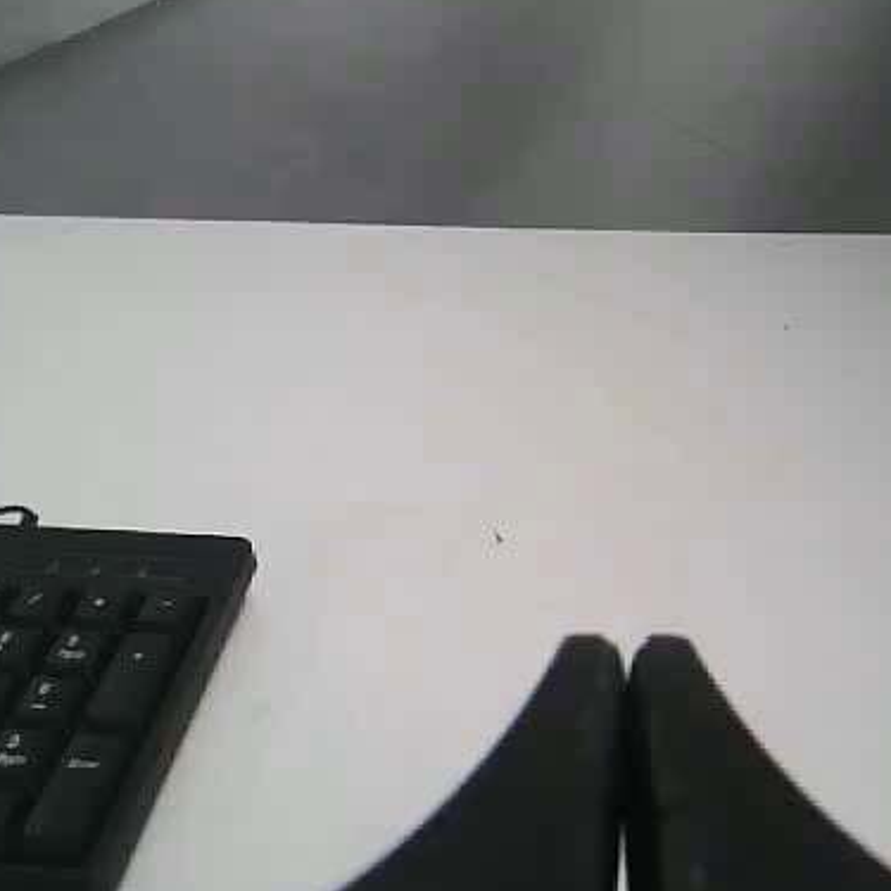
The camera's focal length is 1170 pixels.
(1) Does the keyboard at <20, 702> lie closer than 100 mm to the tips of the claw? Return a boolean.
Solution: False
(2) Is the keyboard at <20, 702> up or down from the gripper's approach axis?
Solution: Down
